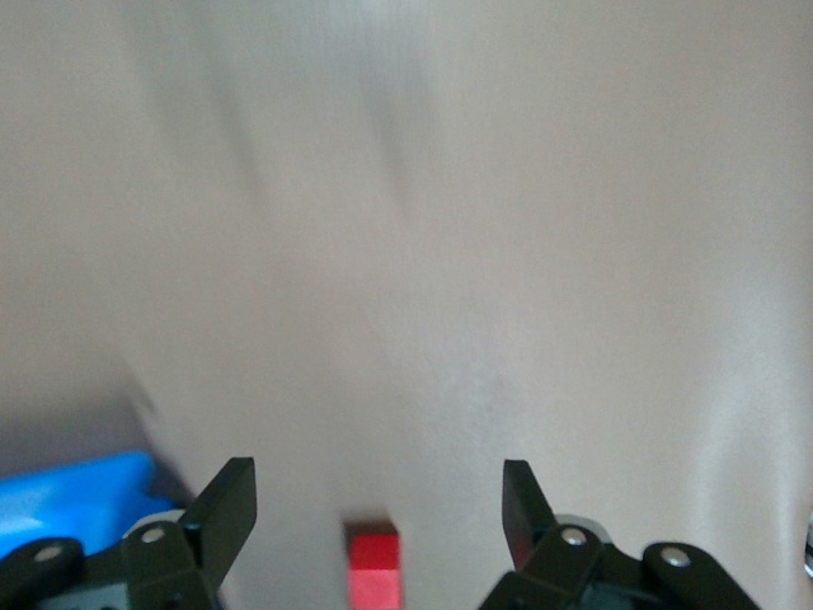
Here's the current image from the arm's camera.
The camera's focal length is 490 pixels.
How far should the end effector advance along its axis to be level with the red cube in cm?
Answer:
about 15.2 centimetres
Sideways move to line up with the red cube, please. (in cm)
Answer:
1.4 centimetres to the left
